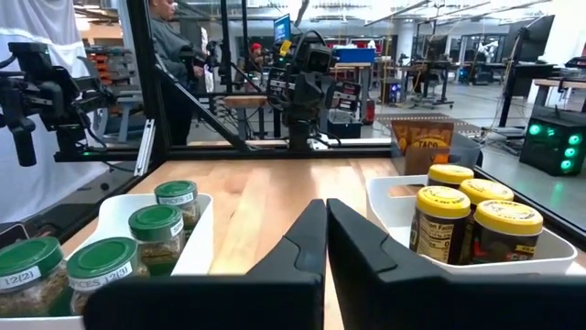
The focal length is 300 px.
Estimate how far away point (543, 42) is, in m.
3.622
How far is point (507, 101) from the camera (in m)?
4.090
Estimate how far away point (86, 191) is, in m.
3.234
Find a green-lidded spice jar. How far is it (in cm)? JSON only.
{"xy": [104, 262], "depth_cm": 20.7}
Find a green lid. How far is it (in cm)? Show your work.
Position in the image: (156, 223)
Opposite edges: (129, 223), (182, 223)
Size in the image = 182 - 129 = 53 px
Physical size ≈ 4.3 cm
Distance = focal length * physical size / size in the image = 300 * 4.3 / 53 = 24.3 cm
